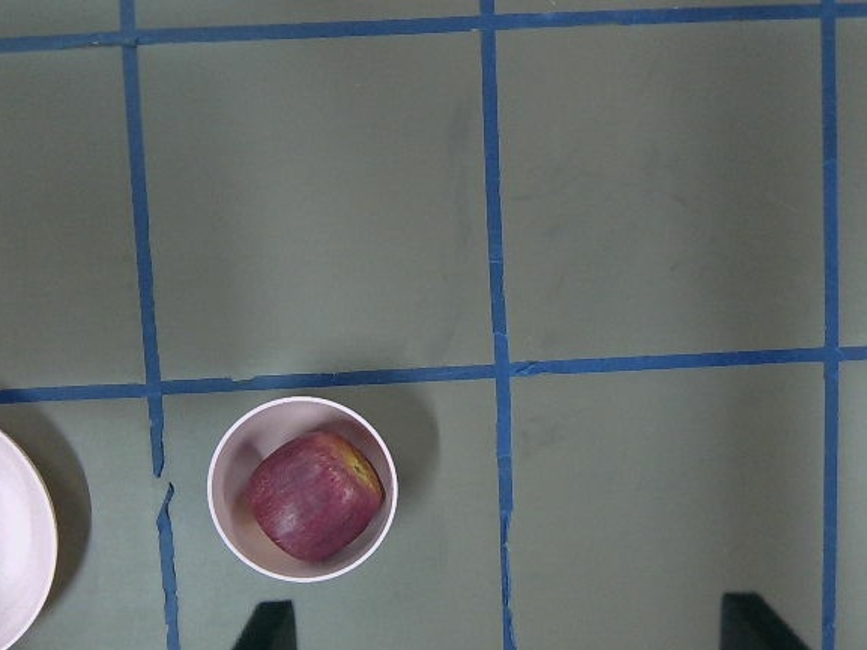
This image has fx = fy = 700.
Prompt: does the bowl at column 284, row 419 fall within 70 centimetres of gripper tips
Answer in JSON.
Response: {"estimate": true}

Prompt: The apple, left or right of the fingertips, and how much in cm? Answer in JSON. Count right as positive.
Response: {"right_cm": -10.4}

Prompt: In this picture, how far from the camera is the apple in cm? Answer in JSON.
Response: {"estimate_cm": 45.3}

